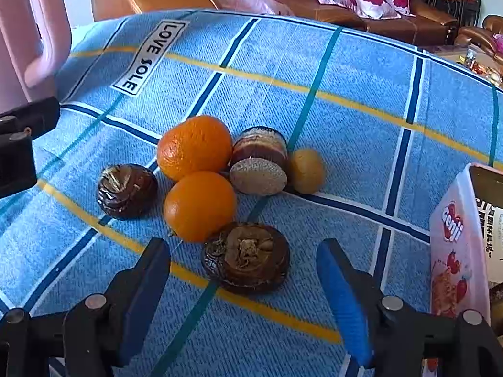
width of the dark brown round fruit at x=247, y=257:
1.6 in
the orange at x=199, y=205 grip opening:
1.5 in
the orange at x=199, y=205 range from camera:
5.6 in
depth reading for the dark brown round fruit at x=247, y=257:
5.0 in
